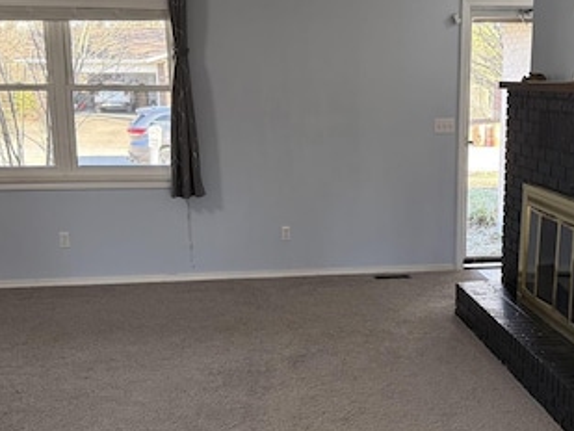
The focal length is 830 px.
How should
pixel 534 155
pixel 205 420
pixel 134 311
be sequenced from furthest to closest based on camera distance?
1. pixel 134 311
2. pixel 534 155
3. pixel 205 420

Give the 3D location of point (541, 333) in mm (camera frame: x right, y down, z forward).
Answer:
(1243, 576, 3929)

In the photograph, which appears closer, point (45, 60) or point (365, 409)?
point (365, 409)

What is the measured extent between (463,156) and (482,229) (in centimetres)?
82

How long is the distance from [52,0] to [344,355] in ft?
10.1

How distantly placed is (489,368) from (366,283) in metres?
1.83

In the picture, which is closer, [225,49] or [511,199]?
[511,199]

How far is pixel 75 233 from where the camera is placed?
5958 mm

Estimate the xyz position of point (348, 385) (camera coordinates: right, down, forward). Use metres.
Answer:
(0.30, 0.82, 3.95)

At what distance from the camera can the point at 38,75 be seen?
582 centimetres

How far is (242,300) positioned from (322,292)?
542 mm

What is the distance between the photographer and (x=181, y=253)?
603cm

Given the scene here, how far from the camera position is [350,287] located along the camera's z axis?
573 centimetres

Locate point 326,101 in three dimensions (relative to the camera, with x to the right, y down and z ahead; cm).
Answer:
(28, -80, 591)

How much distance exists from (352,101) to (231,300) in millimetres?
1646

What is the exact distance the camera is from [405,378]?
13.2 feet

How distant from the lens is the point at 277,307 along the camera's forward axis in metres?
5.30

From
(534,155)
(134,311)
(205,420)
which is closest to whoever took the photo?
(205,420)

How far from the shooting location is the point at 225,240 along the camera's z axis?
603 centimetres

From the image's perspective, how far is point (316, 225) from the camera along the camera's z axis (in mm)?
6042

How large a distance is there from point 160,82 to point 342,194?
1.47 metres

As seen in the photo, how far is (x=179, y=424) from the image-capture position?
3.59 meters
